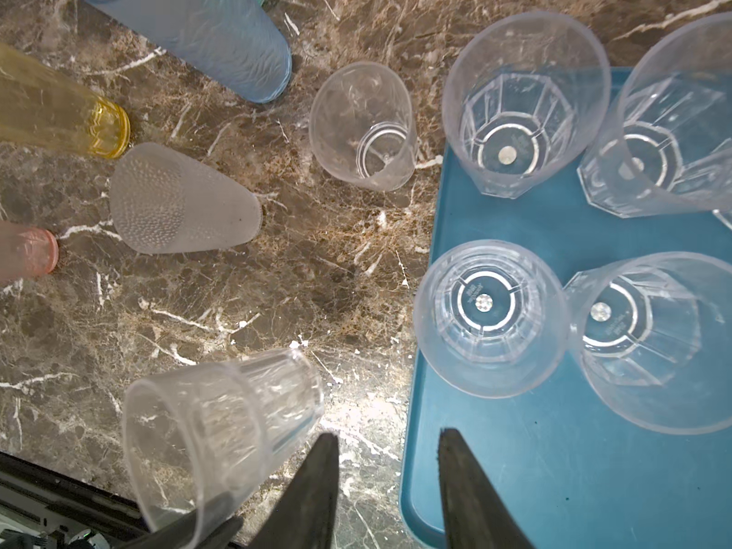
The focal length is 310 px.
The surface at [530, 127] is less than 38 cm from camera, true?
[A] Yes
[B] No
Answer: A
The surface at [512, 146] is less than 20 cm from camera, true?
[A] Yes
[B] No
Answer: B
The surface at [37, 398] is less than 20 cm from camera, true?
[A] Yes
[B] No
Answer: B
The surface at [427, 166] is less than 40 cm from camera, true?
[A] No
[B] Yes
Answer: B
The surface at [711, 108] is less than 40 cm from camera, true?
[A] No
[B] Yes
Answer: B
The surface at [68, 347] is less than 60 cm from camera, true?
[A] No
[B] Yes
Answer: B
